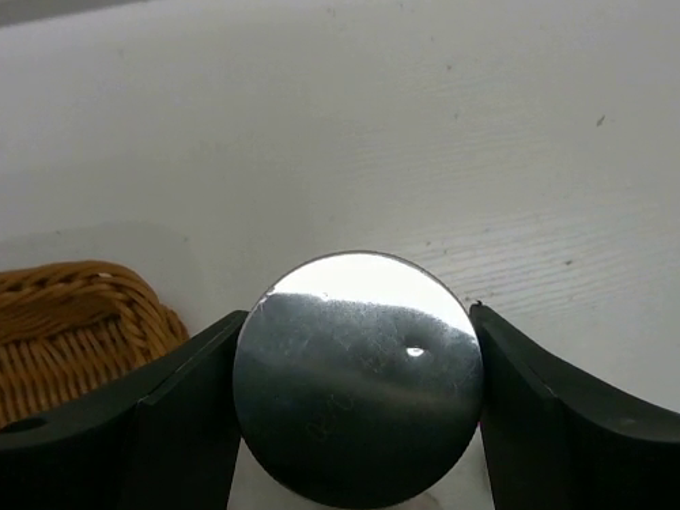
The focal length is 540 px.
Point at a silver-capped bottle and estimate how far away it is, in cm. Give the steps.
Position in the image: (357, 403)
Edge pixels: (358, 252), (358, 507)
Size in the image = 507 - 252 = 255 px
Physical size ≈ 5.6 cm
Distance = focal length × physical size / size in the image = 540 × 5.6 / 255 = 11.9 cm
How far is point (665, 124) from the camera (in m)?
0.321
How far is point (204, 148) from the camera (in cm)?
31.9
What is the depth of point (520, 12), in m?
0.338
